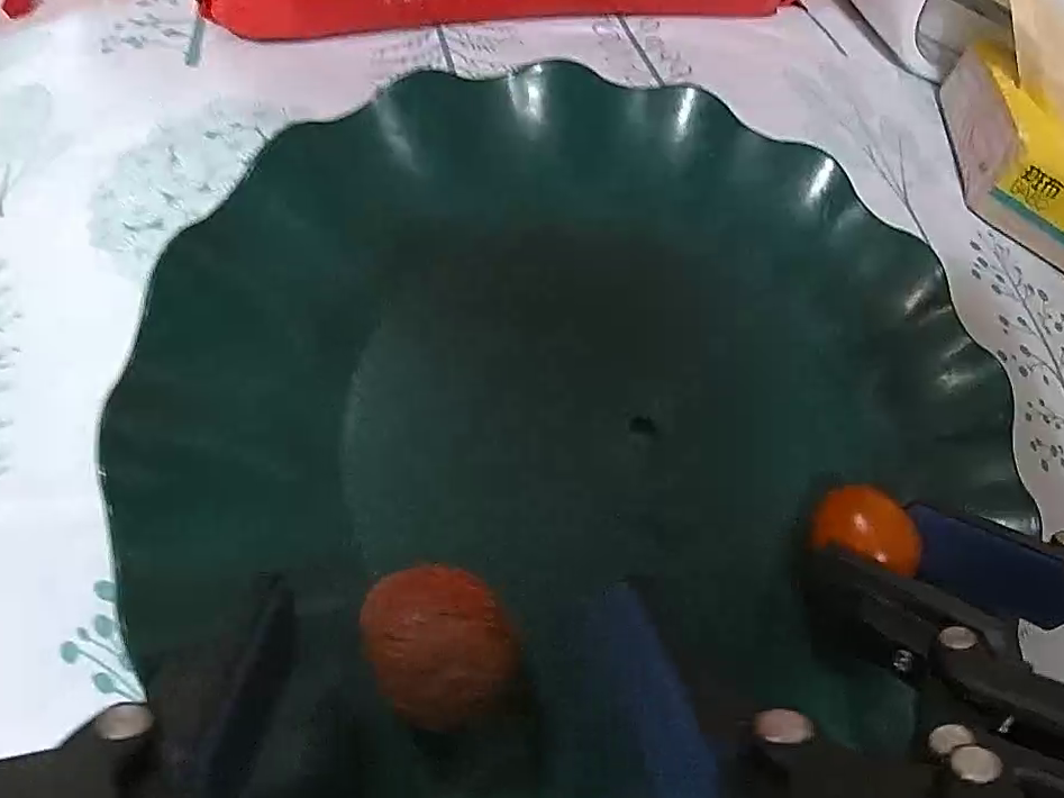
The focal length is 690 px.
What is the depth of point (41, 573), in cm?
14.6
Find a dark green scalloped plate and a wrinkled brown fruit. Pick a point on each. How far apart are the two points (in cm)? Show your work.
Dark green scalloped plate: at (562, 284), depth ≈ 18.4 cm
Wrinkled brown fruit: at (440, 646), depth ≈ 11.7 cm
Gap in the image plane ≈ 8.3 cm
Depth gap = 18.4 - 11.7 = 6.7 cm
Straight-line distance = √(gap in the image plane² + depth gap²) = √(8.3² + 6.7²) = 10.7 cm
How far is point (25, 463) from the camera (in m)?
0.158
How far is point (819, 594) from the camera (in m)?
0.135
